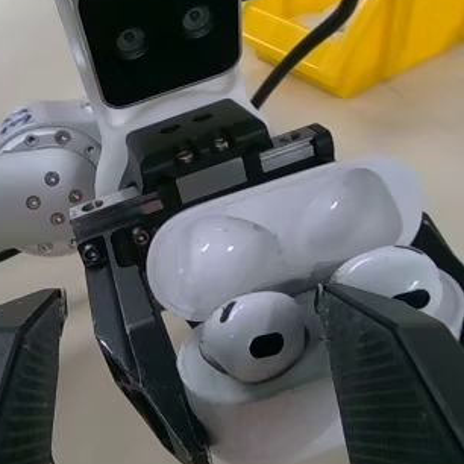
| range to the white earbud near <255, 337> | 11.3 centimeters |
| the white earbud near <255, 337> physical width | 2.0 centimeters |
